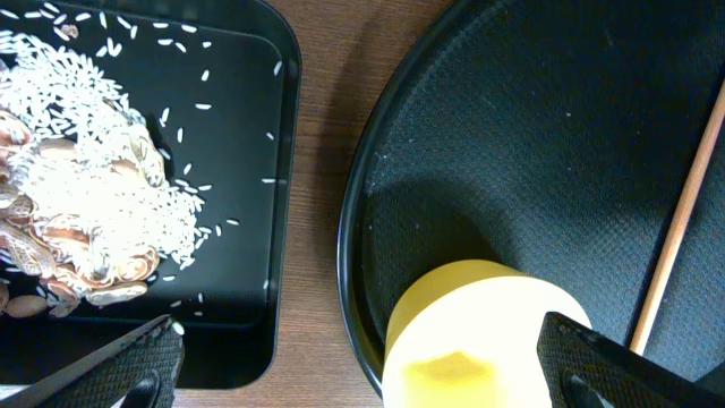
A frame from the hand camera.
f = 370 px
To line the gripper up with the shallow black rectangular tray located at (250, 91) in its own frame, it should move 5.7 centimeters to the left and 4.2 centimeters up.
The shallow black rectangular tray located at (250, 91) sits 14.1 centimeters from the gripper's fingertips.
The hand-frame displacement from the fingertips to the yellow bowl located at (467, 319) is 5.5 centimeters to the right, 6.5 centimeters down and 7.5 centimeters forward.
